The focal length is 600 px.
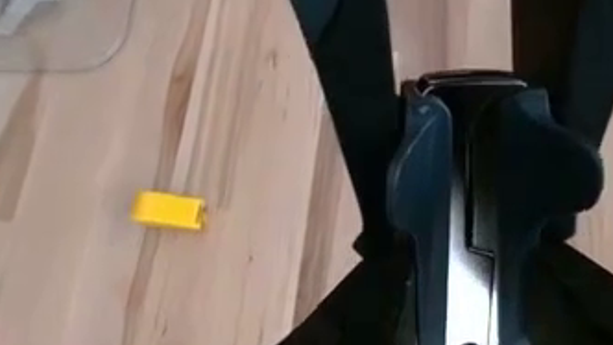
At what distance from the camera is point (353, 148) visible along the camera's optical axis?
89 millimetres

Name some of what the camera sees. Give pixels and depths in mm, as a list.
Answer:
- metal strip (460, 253): 95 mm

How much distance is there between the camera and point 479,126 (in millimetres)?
90

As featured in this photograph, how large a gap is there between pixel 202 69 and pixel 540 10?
33.8 centimetres

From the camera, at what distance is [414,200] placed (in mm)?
90

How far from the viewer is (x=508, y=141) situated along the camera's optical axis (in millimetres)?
88

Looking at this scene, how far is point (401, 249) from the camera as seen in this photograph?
0.093 metres

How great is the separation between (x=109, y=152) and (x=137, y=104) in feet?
0.116

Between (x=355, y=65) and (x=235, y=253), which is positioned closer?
(x=355, y=65)

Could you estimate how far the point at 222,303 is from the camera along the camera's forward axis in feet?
1.196

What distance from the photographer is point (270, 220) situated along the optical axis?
37.3 cm

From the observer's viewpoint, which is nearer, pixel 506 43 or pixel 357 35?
pixel 357 35

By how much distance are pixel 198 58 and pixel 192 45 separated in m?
0.011

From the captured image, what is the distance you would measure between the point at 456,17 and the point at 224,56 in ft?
0.517

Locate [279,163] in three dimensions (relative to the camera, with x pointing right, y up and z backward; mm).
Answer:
(-15, 6, -382)

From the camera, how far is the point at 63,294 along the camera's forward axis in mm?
386

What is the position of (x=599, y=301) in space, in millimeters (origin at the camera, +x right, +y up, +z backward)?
(37, -17, -71)
